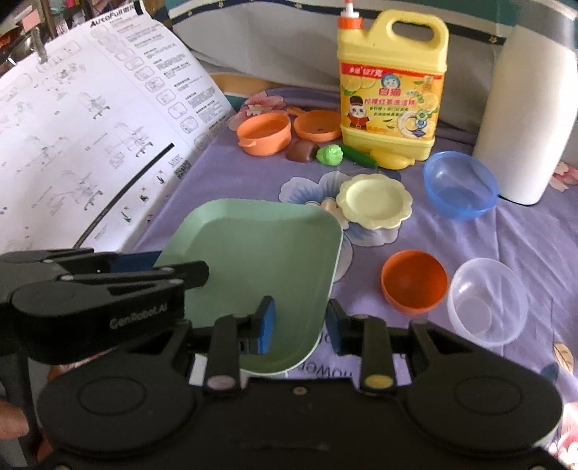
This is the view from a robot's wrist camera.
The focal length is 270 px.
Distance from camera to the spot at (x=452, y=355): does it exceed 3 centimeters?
Yes.
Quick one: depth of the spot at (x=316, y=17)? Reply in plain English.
37.8 centimeters, roughly.
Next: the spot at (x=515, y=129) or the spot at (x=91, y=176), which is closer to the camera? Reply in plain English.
The spot at (x=515, y=129) is nearer the lens.
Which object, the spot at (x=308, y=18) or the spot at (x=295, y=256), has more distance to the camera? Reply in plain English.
My answer is the spot at (x=308, y=18).
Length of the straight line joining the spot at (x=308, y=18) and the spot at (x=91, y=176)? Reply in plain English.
Estimated: 48.3 centimeters.
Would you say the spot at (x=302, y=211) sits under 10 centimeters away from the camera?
No.
